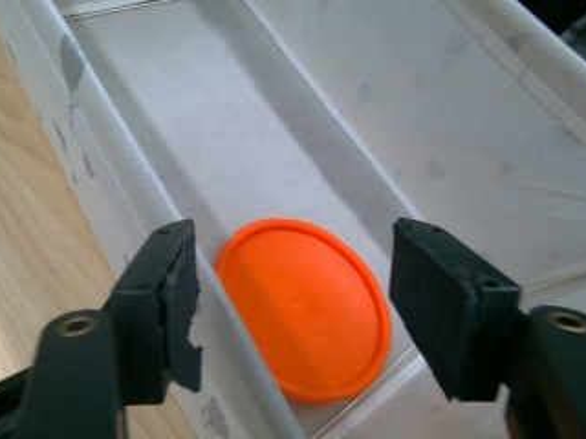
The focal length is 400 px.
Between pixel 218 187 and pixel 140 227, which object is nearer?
pixel 140 227

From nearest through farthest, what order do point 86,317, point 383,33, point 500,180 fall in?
1. point 86,317
2. point 500,180
3. point 383,33

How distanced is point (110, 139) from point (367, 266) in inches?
10.00

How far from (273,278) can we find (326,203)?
0.098m

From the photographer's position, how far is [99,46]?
378 mm

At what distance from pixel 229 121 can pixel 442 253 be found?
33.2 cm

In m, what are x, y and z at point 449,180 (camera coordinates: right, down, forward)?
(0.138, -0.035, 0.365)

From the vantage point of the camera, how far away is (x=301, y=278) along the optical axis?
32.8 cm

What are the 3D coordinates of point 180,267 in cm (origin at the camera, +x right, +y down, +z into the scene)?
(-2.3, 1.0, 7.9)

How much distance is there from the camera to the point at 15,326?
0.841ft

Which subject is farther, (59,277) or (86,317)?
(59,277)

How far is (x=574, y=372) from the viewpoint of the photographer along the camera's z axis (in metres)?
0.058

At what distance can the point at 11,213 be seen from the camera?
0.287 m

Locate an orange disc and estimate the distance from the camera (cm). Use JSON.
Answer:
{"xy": [301, 308], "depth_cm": 31.7}

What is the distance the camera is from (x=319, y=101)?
0.435m

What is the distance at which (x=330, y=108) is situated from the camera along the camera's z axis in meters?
0.433

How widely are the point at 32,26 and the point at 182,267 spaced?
0.148 m

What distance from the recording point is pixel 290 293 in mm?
320
